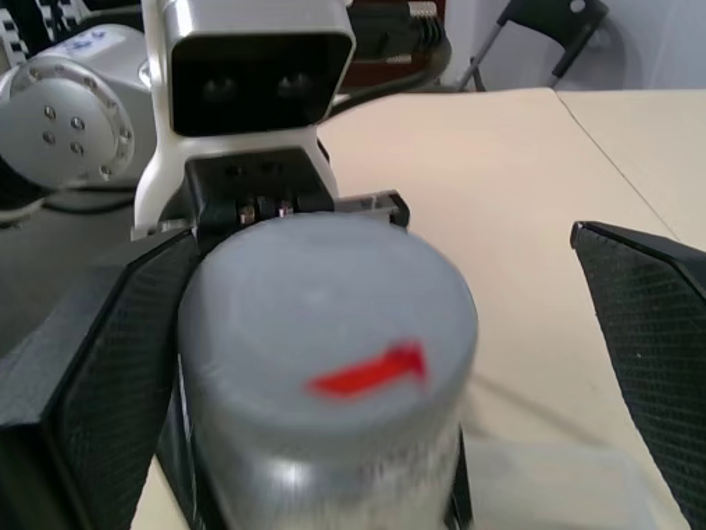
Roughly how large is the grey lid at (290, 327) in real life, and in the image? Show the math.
Real size: about 4.6 cm
Endpoints: (178, 326), (475, 331)
Apparent size = sqrt((475 - 178)^2 + (331 - 326)^2) = 297 px
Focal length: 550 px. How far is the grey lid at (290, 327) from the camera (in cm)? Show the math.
Depth = focal length * real size / apparent size = 550 * 4.6 / 297 = 8.5 cm
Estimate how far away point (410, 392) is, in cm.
7.3
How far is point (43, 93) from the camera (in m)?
0.222
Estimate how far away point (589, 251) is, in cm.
9.6
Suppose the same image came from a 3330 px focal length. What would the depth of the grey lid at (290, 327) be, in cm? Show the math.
Depth = focal length * real size / apparent size = 3330 * 4.6 / 297 = 51.6 cm
